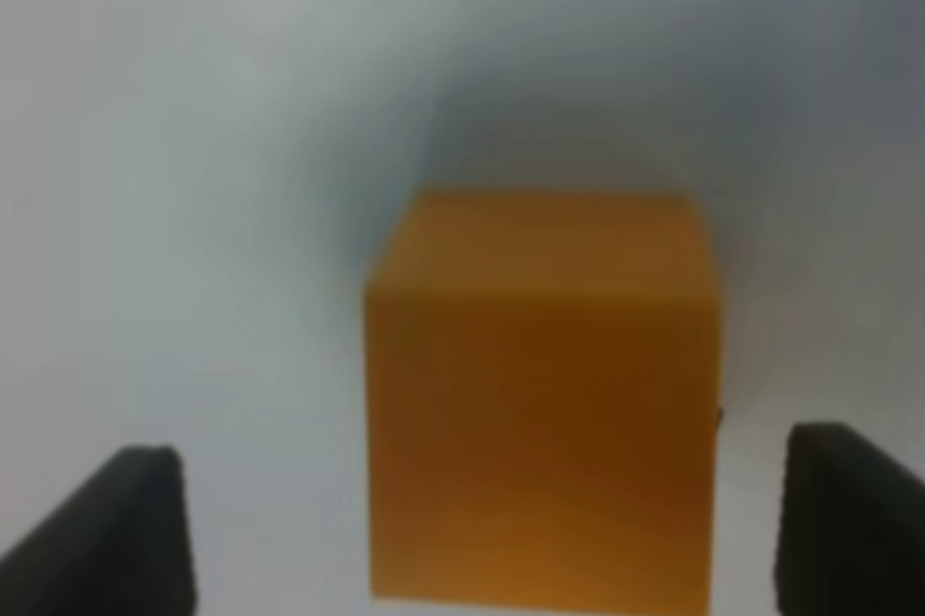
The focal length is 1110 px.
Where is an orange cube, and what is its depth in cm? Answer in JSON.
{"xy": [542, 390], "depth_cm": 11.8}
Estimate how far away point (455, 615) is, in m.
0.177
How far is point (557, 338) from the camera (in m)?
0.117
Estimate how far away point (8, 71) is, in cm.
16.5
